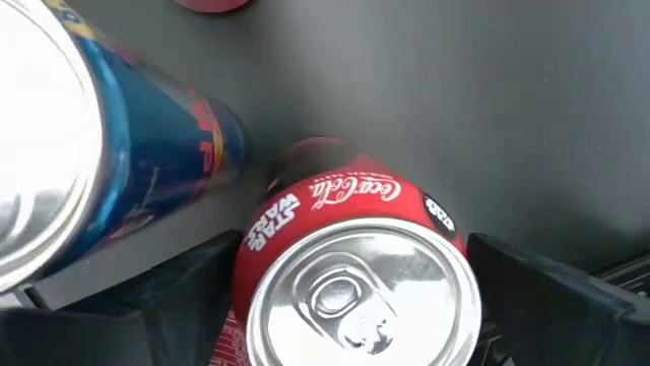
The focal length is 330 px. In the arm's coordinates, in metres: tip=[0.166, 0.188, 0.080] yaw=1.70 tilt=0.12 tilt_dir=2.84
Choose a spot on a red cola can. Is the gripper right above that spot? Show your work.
Red cola can: pixel (354, 275)
Spot straight below the gripper: (356, 241)
Gap right in the picture ≈ -0.005 m
Gap up in the picture ≈ 0.005 m (measured parallel to the ground, though from here the point appears below the landing spot)
Picture right, in the arm's axes = (cos(yaw), sin(yaw)) = (cos(1.70), sin(1.70)) = (-0.129, 0.992)
Picture up, in the arm's axes = (-sin(yaw), cos(yaw)) = (-0.992, -0.129)
Move = gap right × picture right + gap up × picture up = -0.005 × (-0.129, 0.992) + 0.005 × (-0.992, -0.129) = (-0.004, -0.006) m
Target = tip + move = (0.166, 0.188) + (-0.004, -0.006) = (0.162, 0.182) m
Length of the move = √((-0.004)² + (-0.006)²) = 0.007 m
Lined up (within 0.02 m)? 0.007 < 0.02, so yes
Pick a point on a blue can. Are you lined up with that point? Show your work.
Blue can: pixel (61, 153)
Spot straight below the gripper: (356, 241)
Gap right in the picture ≈ -0.057 m
Gap up in the picture ≈ 0.037 m
Picture right, in the arm's axes = (cos(yaw), sin(yaw)) = (cos(1.70), sin(1.70)) = (-0.129, 0.992)
Picture up, in the arm's axes = (-sin(yaw), cos(yaw)) = (-0.992, -0.129)
Move = gap right × picture right + gap up × picture up = -0.057 × (-0.129, 0.992) + 0.037 × (-0.992, -0.129) = (-0.029, -0.061) m
Target = tip + move = (0.166, 0.188) + (-0.029, -0.061) = (0.137, 0.127) m
Length of the move = √((-0.029)² + (-0.061)²) = 0.068 m
Lined up (within 0.02 m)? 0.068 ≥ 0.02, so no
